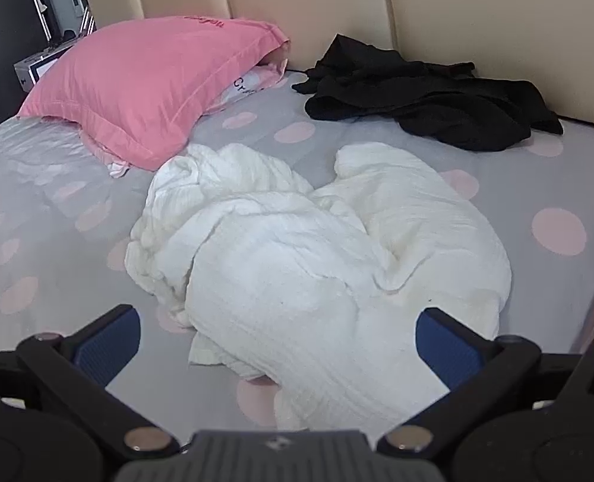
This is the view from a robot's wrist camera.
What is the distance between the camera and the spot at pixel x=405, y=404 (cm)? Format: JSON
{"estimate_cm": 31.3}
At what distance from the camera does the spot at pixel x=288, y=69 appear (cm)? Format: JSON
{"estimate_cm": 100.0}
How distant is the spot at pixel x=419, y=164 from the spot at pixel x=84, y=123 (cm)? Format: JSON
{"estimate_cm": 76.3}
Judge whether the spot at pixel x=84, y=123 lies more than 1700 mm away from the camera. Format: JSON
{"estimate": false}
